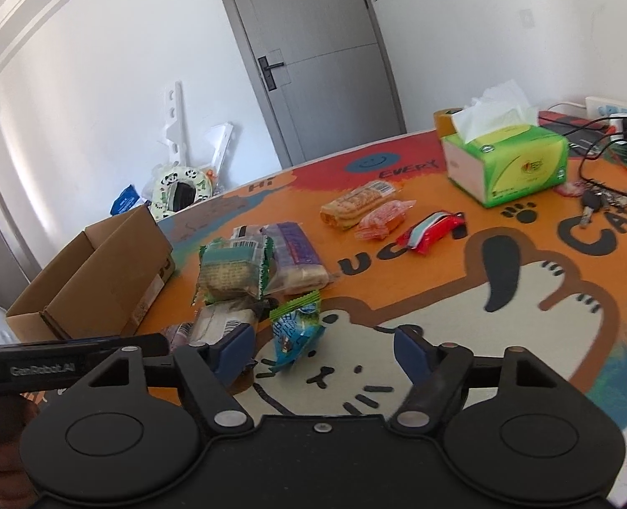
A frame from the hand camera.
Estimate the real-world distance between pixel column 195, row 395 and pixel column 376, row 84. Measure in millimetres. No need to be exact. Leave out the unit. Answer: 2088
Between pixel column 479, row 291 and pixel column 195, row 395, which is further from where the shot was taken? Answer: pixel column 479, row 291
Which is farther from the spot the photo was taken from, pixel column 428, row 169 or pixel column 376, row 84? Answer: pixel column 376, row 84
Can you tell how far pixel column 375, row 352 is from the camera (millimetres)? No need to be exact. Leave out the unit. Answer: 199
